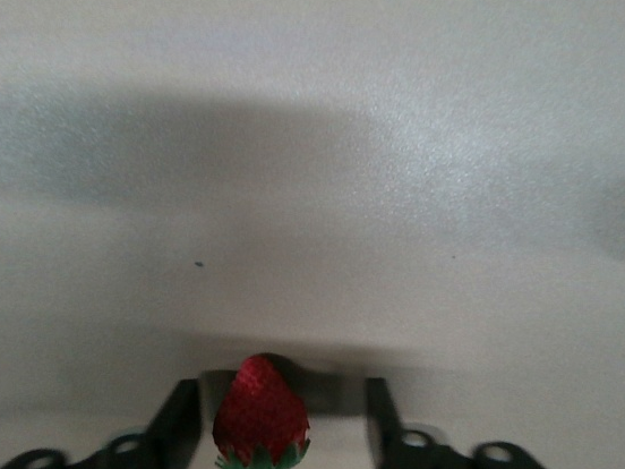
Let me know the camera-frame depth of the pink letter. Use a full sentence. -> I don't see any pink letter in this image.
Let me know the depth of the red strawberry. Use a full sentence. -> The red strawberry lies at roughly 0.140 m from the camera.
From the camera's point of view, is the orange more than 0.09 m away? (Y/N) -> I can't spot any orange.
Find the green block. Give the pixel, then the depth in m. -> I don't see the green block anywhere in the frame.
